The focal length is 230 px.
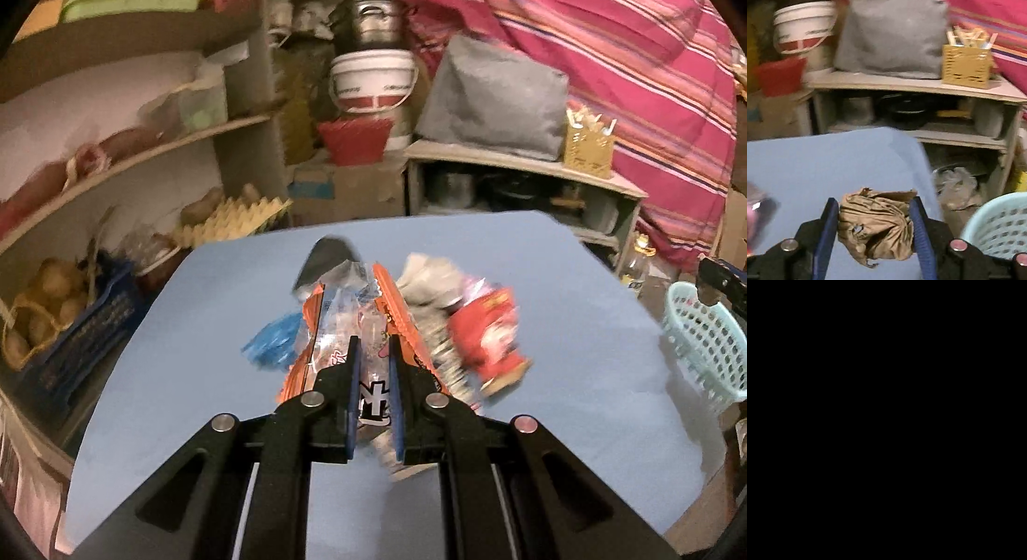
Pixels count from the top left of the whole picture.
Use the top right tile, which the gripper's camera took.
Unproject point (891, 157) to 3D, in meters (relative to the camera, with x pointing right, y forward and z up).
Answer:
(0.009, 0.430, -0.034)

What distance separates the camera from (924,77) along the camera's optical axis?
77.3cm

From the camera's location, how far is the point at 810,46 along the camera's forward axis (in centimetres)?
89.7

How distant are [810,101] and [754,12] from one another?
2.099 feet

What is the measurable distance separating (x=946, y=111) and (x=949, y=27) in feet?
1.01

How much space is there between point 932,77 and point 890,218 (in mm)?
722

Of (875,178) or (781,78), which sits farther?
(781,78)

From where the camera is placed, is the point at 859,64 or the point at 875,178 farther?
the point at 859,64

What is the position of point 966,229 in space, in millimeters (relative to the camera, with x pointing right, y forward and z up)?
(96, 242, -105)

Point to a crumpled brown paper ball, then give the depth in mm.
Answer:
(876, 226), 106 mm

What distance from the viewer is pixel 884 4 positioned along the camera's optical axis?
713 millimetres

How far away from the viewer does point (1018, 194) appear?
290 mm

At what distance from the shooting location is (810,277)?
0.06 meters

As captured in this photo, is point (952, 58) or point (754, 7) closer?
point (952, 58)

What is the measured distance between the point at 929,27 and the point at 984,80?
255 mm

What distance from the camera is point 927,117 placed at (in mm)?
851

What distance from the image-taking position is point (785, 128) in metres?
0.74

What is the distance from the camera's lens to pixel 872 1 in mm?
734
